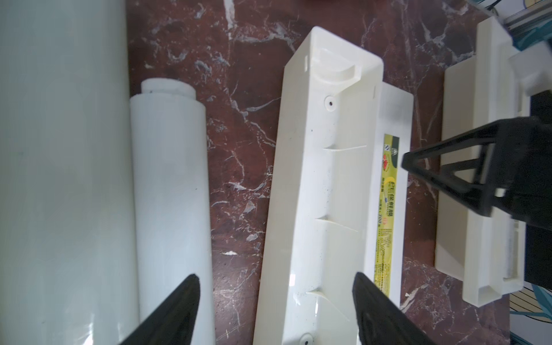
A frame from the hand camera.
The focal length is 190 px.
From the fingertips, how would one move along the gripper's axes to arrive at the translucent plastic wrap roll at pixel (70, 290)? Give it in centimetres. Leave out the unit. Count right and up and forward as positive. Answer: [-12, -2, +1]
Is the gripper more to the left than the yellow label is? Answer: yes
How far is it, along the gripper's heading, from the fingertips to the yellow label? Give it in centimetres. Leave out the unit. Answer: 14
